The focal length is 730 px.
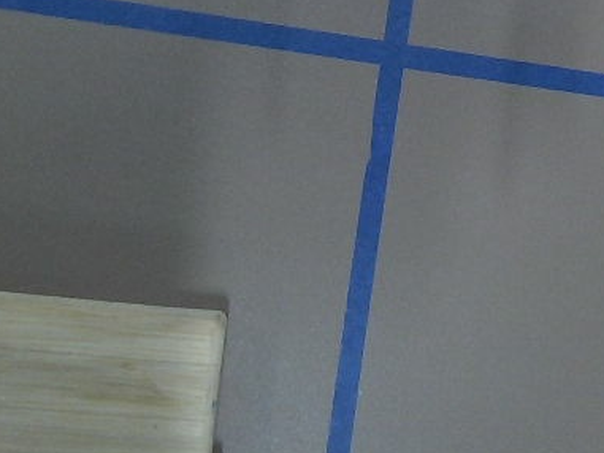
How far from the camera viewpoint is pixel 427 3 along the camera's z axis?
30.4cm

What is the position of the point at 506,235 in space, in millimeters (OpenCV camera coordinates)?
(89, 4, 315)

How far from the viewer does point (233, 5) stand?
30.3cm

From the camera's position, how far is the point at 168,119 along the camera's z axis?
1.009ft

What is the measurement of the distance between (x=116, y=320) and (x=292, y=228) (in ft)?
0.256

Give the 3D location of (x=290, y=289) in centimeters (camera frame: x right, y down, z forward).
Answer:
(-0.4, 2.6, 31.5)

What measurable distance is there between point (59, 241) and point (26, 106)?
56mm

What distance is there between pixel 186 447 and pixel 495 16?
0.219 meters

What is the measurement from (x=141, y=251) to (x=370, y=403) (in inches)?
4.59

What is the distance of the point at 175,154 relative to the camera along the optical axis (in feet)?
1.014

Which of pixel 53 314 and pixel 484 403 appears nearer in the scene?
pixel 53 314

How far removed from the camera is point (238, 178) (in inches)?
12.22

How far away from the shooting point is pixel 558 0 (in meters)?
0.304

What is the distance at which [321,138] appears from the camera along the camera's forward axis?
309 mm

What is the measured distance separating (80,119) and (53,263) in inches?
2.36

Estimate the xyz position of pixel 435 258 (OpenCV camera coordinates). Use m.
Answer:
(0.058, 0.014, 0.315)

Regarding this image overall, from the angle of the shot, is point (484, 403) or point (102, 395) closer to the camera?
point (102, 395)

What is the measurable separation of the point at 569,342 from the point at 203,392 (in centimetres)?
15.9

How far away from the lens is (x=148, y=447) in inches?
11.94

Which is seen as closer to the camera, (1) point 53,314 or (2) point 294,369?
(1) point 53,314

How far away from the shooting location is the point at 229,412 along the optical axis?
12.61 inches
